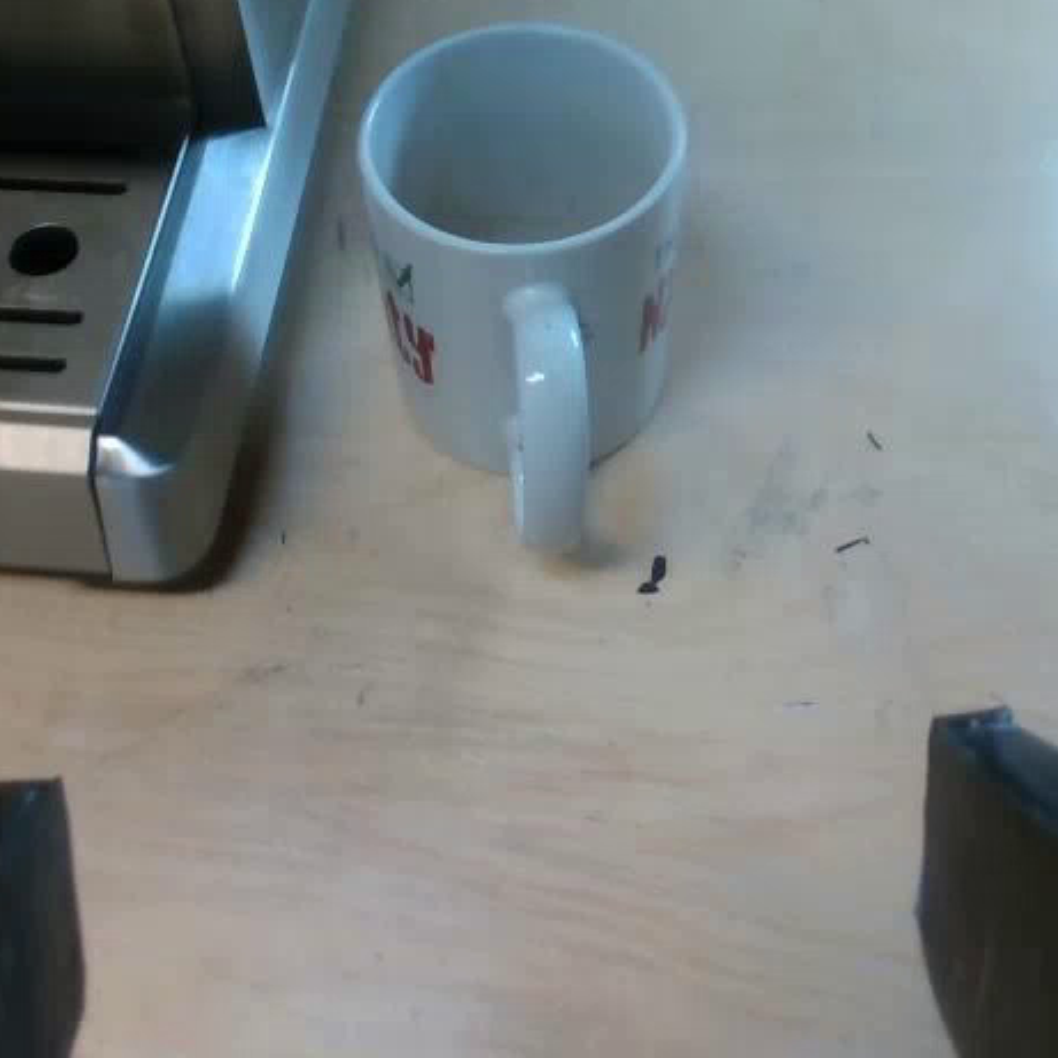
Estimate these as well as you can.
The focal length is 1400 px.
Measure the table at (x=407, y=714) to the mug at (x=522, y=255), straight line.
12.3 centimeters
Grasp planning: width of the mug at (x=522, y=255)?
7.5 centimeters
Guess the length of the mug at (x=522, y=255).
13.5 centimeters
